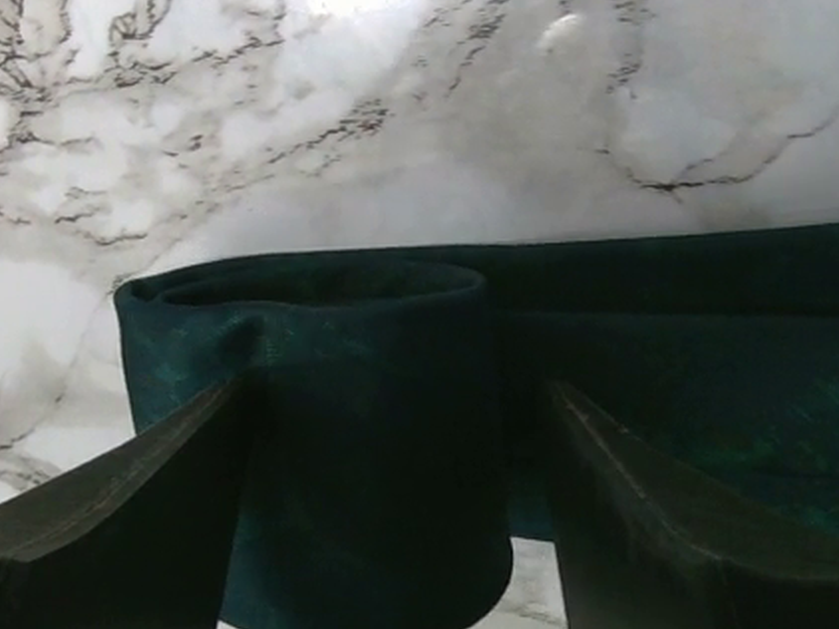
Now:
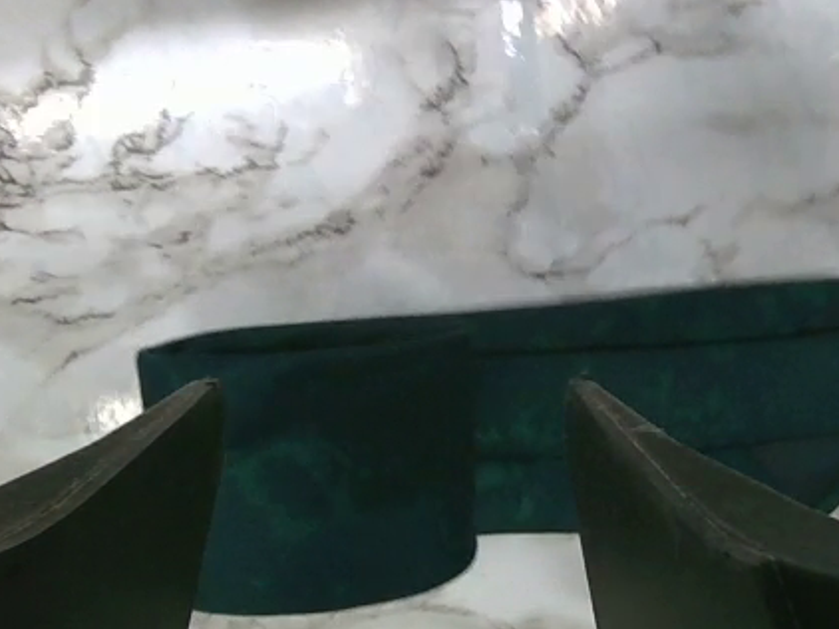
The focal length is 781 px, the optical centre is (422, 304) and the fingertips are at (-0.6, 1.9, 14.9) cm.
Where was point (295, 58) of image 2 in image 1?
out of view
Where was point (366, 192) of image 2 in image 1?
[398, 67]
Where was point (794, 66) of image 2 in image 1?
out of view
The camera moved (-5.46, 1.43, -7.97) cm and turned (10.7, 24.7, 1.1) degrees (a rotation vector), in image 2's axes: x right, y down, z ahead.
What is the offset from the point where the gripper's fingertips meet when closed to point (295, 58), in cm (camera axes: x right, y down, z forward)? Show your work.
Match in image 1: out of view, so can't triangulate
Depth by eye ~ 21.4 cm
Right of the camera = (x - centre x) * depth / focal length = (295 - 422) * 21.4 / 781 = -3.5 cm
Down from the camera = (y - centre y) * depth / focal length = (58 - 304) * 21.4 / 781 = -6.7 cm
From the fingertips = (right, down, depth) - fingertips = (-3.5, -6.7, 21.4) - (-0.6, 1.9, 14.9) = (-2.9, -8.6, 6.5) cm
Would the fingertips close on that exact spot? no
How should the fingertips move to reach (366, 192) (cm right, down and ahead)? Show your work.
Match in image 1: (398, 67)
Lens distortion: small
Corrected for the turn = (398, 67) rotated by (-10.7, -24.7, -1.1) degrees = (37, 208)
Shift in x = 37 - 366 = -329 px
Pixels from centre = 37 - 422 = -385 px
Depth = (focal length * move right - pixels from centre * move ahead) / shift = (781 * (-5.46) - (-385) * (-7.97)) / (-329) = (-4264.26 - 3068.45) / (-329) = -7332.71 / (-329) = 22.3 cm
Right of the camera = (x - centre x) * depth / focal length = (366 - 422) * 22.3 / 781 = -1.6 cm
Down from the camera = (y - centre y) * depth / focal length = (192 - 304) * 22.3 / 781 = -3.2 cm
From the fingertips = (right, down, depth) - fingertips = (-1.6, -3.2, 22.3) - (-0.6, 1.9, 14.9) = (-1.0, -5.1, 7.4) cm
Would the fingertips close on that exact spot? no
